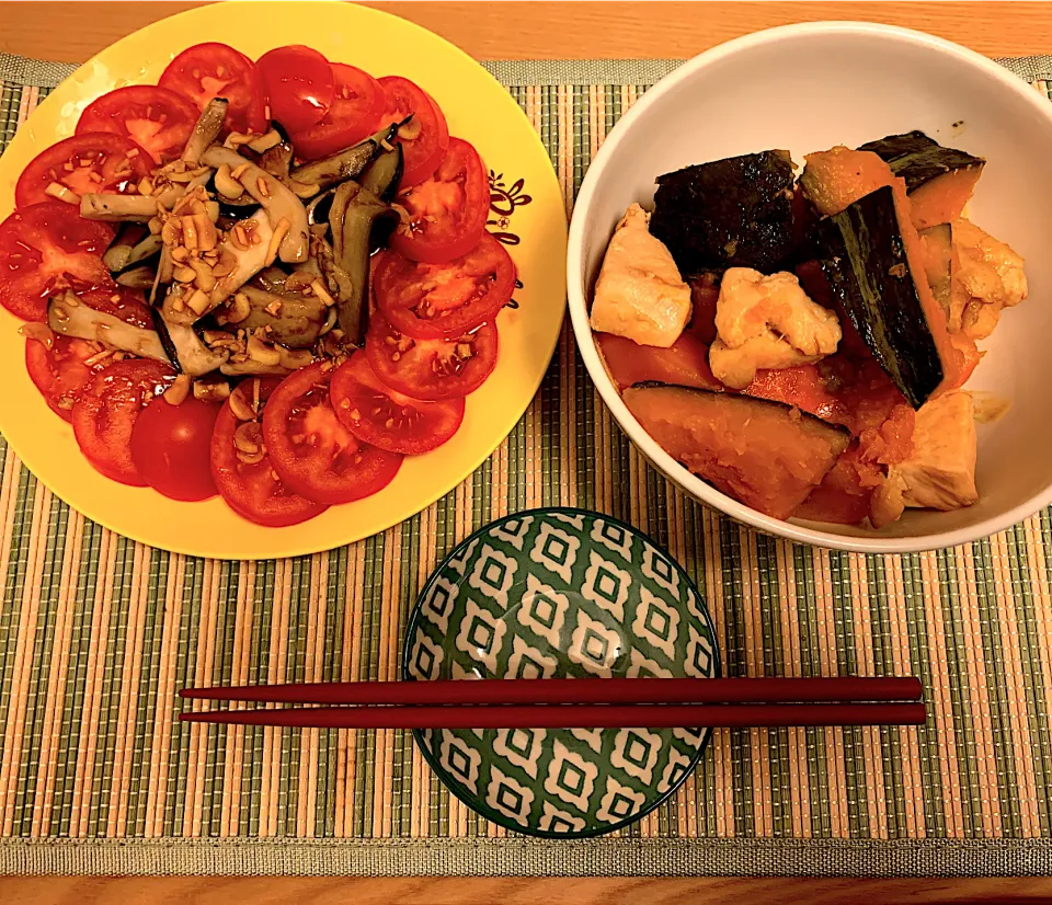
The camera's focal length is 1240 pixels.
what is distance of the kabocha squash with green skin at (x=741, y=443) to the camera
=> About 33.4 centimeters.
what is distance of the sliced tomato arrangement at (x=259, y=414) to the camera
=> About 42.8 centimeters.
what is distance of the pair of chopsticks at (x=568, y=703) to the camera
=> About 36.0 centimeters.
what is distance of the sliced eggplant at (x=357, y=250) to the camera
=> About 42.6 centimeters.
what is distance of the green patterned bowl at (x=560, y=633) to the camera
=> About 38.1 centimeters.
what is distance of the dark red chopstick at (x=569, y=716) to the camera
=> About 35.5 centimeters.
